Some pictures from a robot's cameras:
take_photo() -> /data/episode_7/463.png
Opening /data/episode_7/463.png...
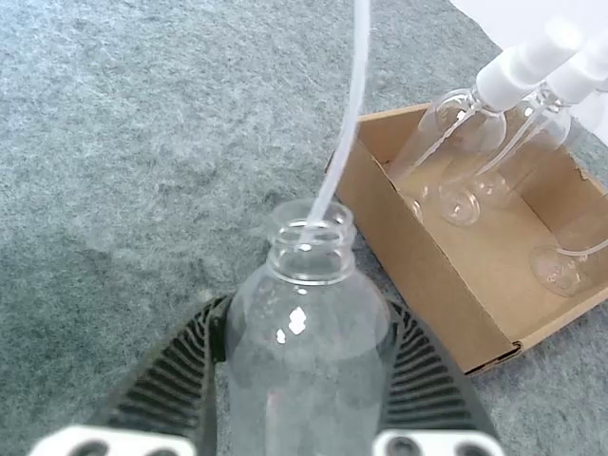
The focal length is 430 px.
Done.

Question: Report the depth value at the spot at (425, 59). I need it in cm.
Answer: 41.0

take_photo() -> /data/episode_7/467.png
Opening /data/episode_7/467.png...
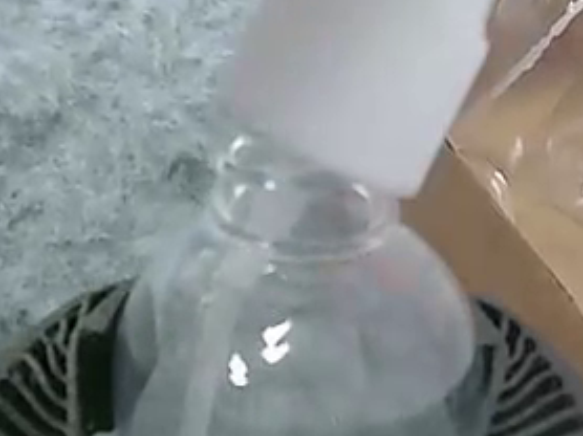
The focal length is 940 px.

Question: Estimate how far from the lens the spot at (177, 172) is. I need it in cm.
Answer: 27.0

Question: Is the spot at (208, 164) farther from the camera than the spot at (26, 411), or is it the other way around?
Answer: spot at (208, 164)

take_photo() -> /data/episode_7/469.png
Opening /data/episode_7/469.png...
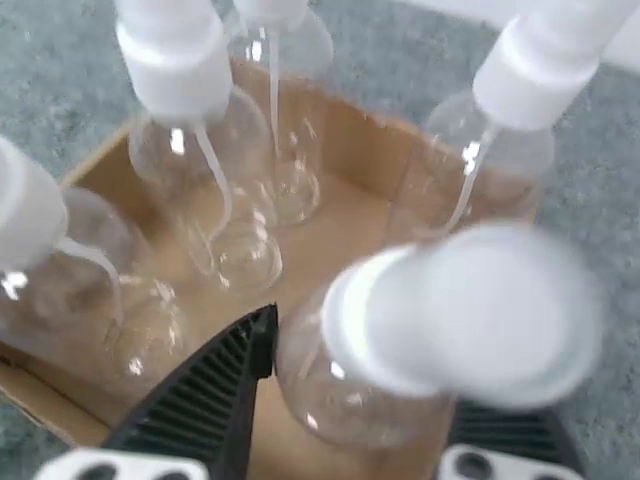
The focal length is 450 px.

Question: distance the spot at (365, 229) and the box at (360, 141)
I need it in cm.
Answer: 4.2

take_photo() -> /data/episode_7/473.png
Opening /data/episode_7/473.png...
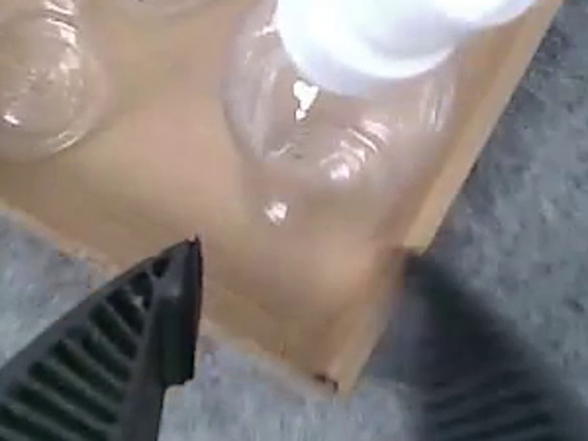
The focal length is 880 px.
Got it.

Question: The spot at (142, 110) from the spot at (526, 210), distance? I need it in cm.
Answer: 10.8

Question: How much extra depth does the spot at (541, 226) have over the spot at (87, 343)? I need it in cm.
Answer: 13.0

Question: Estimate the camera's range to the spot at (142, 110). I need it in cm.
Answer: 23.9

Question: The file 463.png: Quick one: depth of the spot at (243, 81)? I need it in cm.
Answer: 31.9

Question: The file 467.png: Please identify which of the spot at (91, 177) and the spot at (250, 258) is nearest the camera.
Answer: spot at (250, 258)

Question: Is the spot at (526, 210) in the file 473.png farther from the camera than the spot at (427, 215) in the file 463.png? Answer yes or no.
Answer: No

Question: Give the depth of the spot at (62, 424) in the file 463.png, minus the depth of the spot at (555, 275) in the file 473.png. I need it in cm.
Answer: -5.9

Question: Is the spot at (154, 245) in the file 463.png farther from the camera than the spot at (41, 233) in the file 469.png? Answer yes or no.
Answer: Yes

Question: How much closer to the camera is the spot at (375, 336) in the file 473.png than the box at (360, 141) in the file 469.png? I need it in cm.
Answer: 3.3

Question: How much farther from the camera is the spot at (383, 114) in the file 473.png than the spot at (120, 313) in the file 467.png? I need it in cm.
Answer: 2.2

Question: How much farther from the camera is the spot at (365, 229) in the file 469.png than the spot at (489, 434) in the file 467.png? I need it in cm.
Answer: 11.8

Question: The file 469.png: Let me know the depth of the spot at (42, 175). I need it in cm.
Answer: 8.8

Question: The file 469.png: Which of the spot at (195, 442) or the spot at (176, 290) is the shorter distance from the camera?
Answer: spot at (195, 442)

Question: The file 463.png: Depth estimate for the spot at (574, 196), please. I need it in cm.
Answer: 30.5

